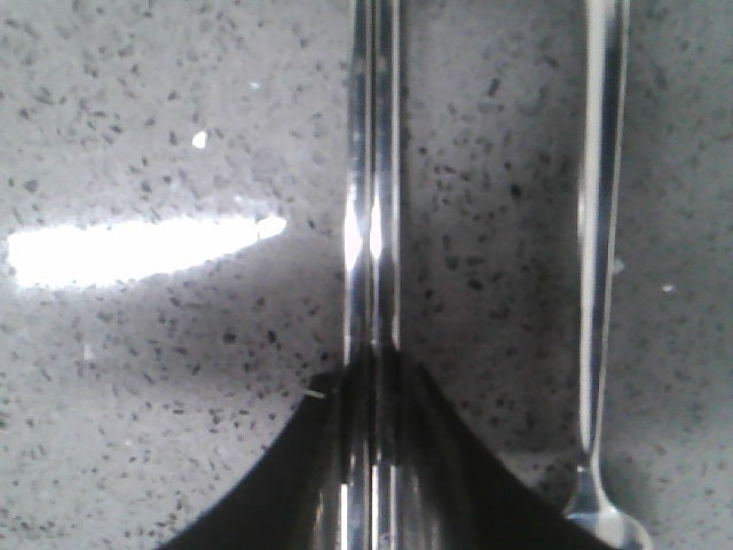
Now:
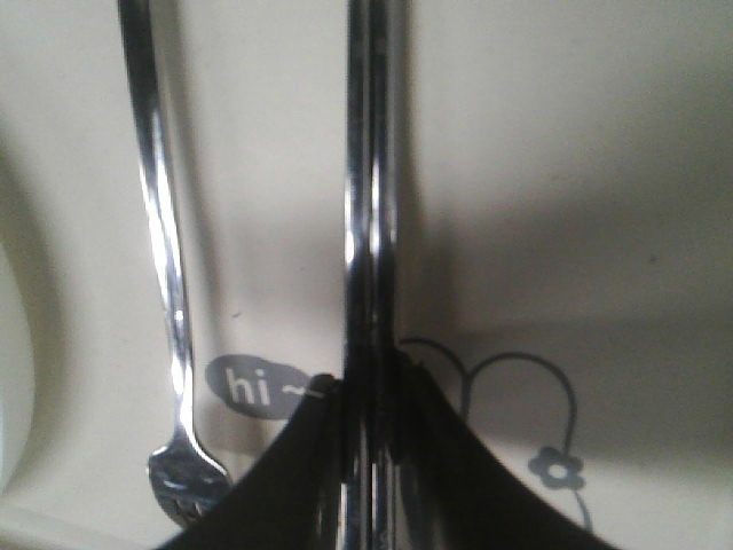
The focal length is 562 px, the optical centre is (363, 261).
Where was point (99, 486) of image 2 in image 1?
out of view
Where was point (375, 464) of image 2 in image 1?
moved
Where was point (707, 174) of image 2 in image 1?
out of view
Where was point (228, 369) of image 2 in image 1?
out of view
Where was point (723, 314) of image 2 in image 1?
out of view
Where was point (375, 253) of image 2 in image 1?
moved
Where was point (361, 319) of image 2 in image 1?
moved
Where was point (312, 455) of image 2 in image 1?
on the gripper
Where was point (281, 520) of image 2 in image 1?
on the gripper
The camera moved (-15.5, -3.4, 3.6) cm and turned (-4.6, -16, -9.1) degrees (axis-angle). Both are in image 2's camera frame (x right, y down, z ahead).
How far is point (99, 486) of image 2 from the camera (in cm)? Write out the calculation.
Match in image 1: out of view, so can't triangulate
Depth by eye ≈ 17.5 cm
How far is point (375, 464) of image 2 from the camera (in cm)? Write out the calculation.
Match in image 1: it moved, so can't triangulate
Depth by eye ≈ 12.8 cm
